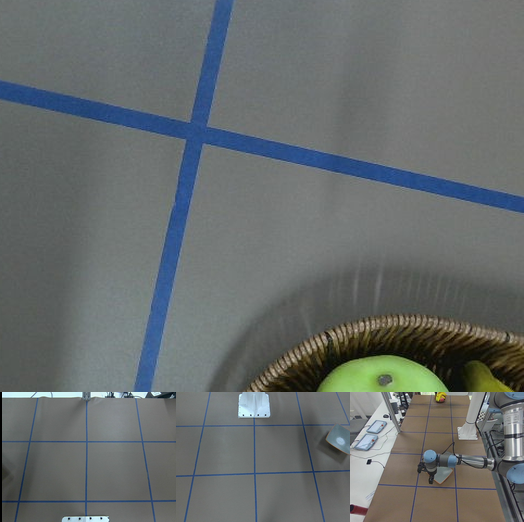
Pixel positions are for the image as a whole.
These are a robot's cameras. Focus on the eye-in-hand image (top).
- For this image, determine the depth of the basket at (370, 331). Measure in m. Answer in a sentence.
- That's 0.275 metres.
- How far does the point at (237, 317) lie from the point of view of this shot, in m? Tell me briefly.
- Close to 0.300 metres.
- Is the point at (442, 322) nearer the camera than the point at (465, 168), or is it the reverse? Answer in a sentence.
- The point at (442, 322) is closer.
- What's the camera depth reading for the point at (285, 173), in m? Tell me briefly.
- 0.301 metres from the camera.
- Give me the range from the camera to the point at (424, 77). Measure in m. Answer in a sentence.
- The camera is 0.314 metres from the point at (424, 77).
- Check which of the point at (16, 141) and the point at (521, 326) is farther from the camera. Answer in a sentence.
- The point at (521, 326) is more distant.
